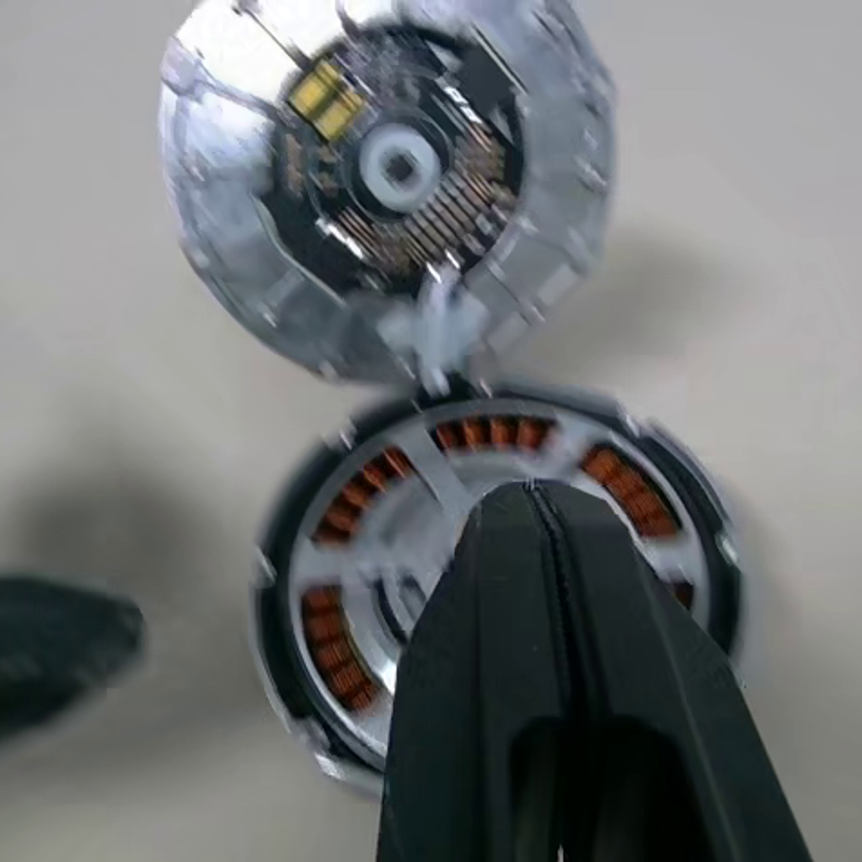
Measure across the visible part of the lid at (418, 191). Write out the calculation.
Real size ≈ 9.0 cm
Opposite edges: (171, 191), (607, 191)
Size in pixels = 607 - 171 = 436 px
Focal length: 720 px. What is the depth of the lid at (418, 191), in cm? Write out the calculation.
Depth = focal length × real size / size in pixels = 720 × 9.0 / 436 = 14.9 cm
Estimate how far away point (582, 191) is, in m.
0.15
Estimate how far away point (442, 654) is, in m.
0.07
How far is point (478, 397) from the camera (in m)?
0.16
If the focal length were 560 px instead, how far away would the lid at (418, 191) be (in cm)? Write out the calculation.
Depth = focal length × real size / size in pixels = 560 × 9.0 / 436 = 11.6 cm
